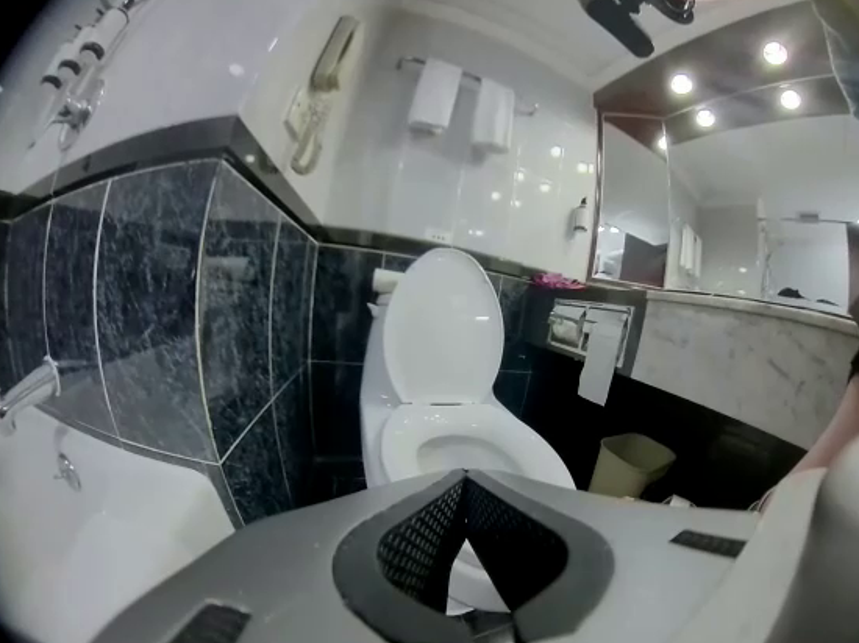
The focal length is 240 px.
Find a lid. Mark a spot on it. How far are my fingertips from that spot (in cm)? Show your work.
Where the fingertips would meet: pixel (481, 460), depth: about 11.0 cm
Lid: pixel (444, 336), depth: about 66.1 cm
Ahead = object depth - fingertip depth = 66.1 - 11.0 = 55.1 cm
Right of the fingertips: about -6.6 cm
Down from the fingertips: about -9.8 cm
Distance = sqrt(ahead^2 + right^2 + down^2) = sqrt(55.1^2 + (-6.6)^2 + (-9.8)^2) = 56.4 cm
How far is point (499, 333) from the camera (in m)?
0.718
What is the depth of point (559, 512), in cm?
6.7
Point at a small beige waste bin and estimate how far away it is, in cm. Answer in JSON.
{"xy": [642, 458], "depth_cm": 74.5}
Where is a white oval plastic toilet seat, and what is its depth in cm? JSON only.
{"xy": [478, 436], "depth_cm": 57.2}
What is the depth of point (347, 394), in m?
0.829
